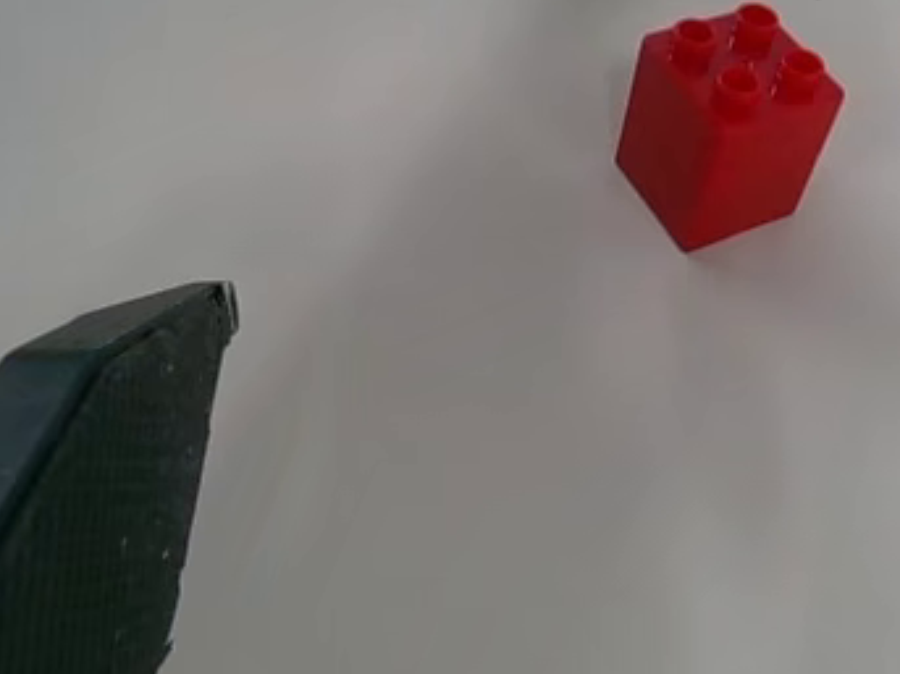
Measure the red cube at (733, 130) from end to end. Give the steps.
Real size ≈ 4.9 cm
Opposite edges: (661, 32), (791, 210)
Size in pixels = √((791 - 661)² + (210 - 32)²) = 220 px
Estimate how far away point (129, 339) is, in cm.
7.8
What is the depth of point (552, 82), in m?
0.257
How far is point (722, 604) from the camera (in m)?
0.171
